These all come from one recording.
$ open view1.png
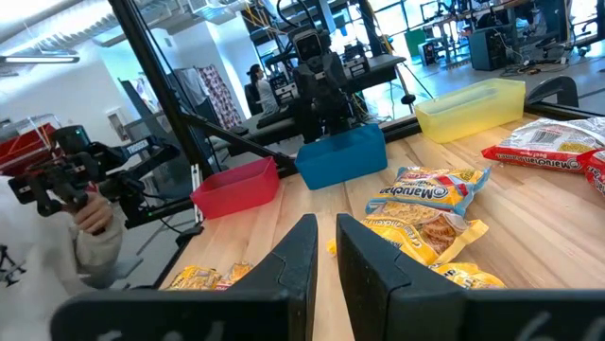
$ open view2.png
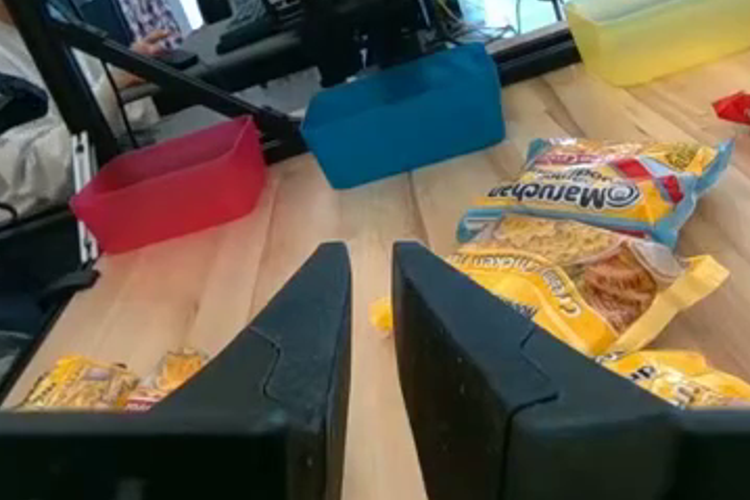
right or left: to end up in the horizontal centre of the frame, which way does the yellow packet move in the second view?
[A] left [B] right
[A]
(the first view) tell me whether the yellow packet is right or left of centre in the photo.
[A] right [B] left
[A]
